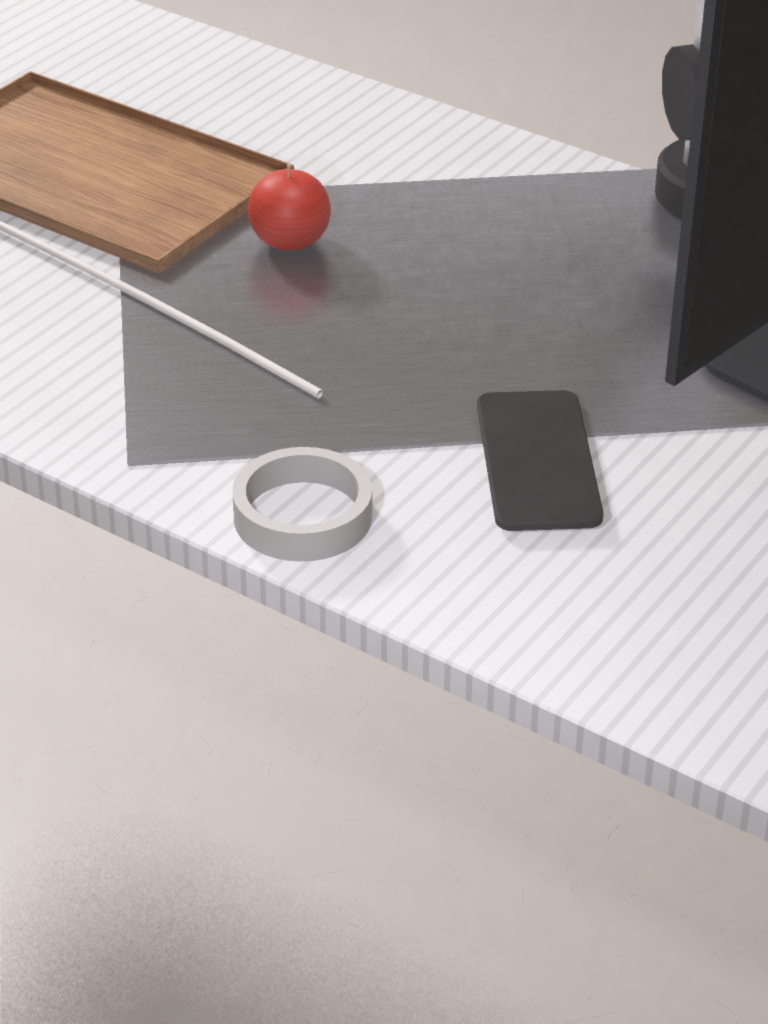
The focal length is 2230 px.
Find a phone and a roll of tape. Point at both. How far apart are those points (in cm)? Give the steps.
Phone: pixel (538, 461), depth ≈ 154.2 cm
Roll of tape: pixel (309, 535), depth ≈ 146.0 cm
Difference across the image ≈ 16.4 cm
Depth difference = 154.2 - 146.0 = 8.2 cm
Straight-line distance = sqrt(difference across the image^2 + depth difference^2) = sqrt(16.4^2 + 8.2^2) = 18.3 cm
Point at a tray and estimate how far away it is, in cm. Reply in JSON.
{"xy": [118, 173], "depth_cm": 185.4}
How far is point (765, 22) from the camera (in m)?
1.335
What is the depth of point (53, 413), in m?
1.601
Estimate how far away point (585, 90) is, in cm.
393.8
